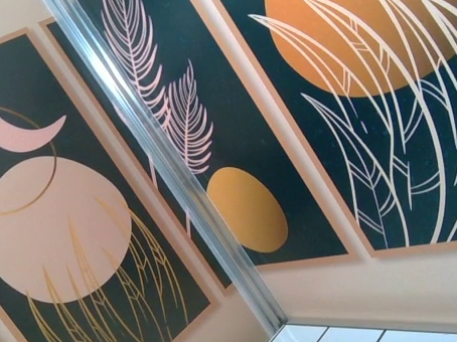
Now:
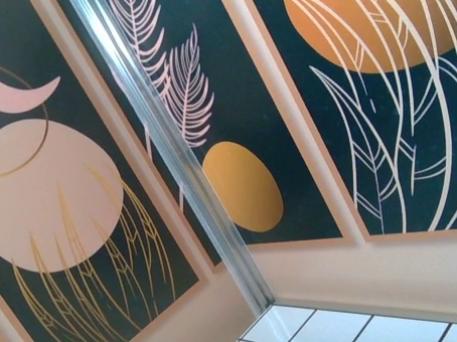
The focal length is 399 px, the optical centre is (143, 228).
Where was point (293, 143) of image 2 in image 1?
[292, 165]
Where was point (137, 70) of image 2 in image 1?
[138, 104]
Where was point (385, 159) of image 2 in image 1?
[381, 176]
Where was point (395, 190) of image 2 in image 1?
[394, 206]
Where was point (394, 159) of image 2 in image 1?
[389, 176]
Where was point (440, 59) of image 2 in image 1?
[422, 82]
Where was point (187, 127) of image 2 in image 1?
[190, 155]
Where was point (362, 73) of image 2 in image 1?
[351, 98]
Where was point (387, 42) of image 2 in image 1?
[371, 68]
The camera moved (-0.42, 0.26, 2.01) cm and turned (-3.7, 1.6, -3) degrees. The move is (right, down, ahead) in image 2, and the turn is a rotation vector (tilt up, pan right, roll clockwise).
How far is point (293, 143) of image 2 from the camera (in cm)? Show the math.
In image 1: (292, 165)
Lens distortion: small
With the camera's turn undone = (292, 165) rotated by (3.7, -1.6, 3) degrees = (285, 147)
Disparity in x = 285 − 293 = -8 px, too small to triangulate
Depth ≈ 56.5 cm
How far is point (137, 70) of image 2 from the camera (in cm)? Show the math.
In image 1: (138, 104)
Lens distortion: small
With the camera's turn undone = (138, 104) rotated by (3.7, -1.6, 3) degrees = (134, 75)
Disparity in y = 75 − 70 = 5 px, too small to triangulate
Depth ≈ 72.2 cm
